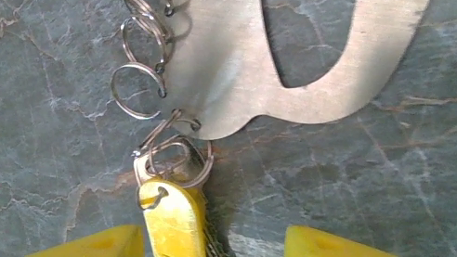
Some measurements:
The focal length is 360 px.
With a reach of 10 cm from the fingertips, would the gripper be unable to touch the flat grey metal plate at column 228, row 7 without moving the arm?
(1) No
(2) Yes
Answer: 1
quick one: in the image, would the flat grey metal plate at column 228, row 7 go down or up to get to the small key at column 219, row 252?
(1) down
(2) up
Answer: 1
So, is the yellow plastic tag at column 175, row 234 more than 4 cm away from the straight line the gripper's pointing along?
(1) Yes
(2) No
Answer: 2
